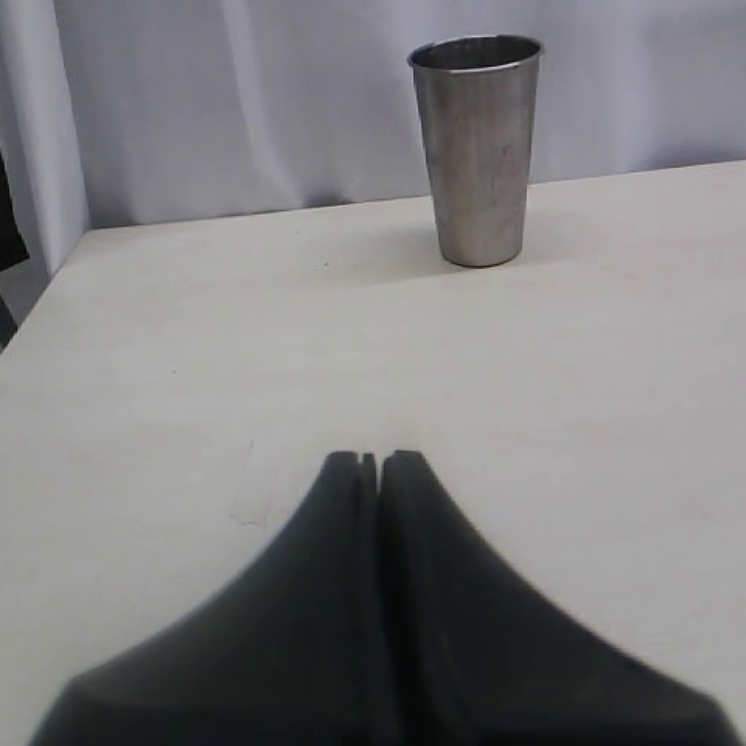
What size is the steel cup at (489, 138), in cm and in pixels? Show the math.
True span ~ 16.2 cm
Opposite edges: (472, 37), (510, 260)
Apparent span = sqrt((510 - 472)**2 + (260 - 37)**2) = 226 px
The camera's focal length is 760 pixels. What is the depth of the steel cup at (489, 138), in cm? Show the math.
Depth = focal length * true span / apparent span = 760 * 16.2 / 226 = 54.5 cm
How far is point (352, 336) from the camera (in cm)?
49.8
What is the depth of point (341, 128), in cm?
64.7
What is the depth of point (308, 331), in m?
0.507
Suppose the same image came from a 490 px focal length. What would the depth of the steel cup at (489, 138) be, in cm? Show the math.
Depth = focal length * true span / apparent span = 490 * 16.2 / 226 = 35.1 cm
